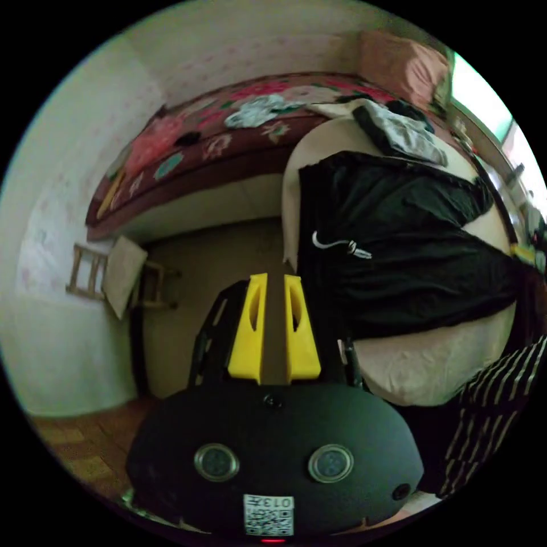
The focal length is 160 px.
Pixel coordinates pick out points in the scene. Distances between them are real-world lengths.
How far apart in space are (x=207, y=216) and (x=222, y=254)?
15.77 inches

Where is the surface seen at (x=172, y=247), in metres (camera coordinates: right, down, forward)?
(-1.139, -0.332, 1.511)

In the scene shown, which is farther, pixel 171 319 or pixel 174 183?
pixel 171 319

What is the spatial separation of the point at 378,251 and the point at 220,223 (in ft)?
3.935

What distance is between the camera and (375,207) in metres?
0.328

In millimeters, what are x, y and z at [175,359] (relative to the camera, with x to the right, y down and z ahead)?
(-977, 792, 1246)

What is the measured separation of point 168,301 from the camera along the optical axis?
1.389 metres

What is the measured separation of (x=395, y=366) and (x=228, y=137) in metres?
1.123

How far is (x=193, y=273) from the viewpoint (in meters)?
1.403

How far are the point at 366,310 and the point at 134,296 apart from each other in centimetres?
139.1

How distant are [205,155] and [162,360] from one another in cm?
178.8

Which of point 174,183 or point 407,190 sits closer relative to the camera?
point 407,190

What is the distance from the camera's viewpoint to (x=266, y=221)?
137.6 centimetres

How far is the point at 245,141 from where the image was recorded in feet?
1.931

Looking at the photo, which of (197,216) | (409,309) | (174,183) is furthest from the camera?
(197,216)

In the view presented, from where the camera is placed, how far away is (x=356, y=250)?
306mm

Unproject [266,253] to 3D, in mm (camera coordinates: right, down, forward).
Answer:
(-85, -206, 1322)

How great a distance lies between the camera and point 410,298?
0.273 metres

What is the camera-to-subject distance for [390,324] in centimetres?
27.6

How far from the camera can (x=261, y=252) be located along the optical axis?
1.330 metres

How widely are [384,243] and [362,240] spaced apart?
0.189 ft

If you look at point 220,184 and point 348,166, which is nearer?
point 348,166

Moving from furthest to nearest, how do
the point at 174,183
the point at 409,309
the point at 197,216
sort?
the point at 197,216, the point at 174,183, the point at 409,309
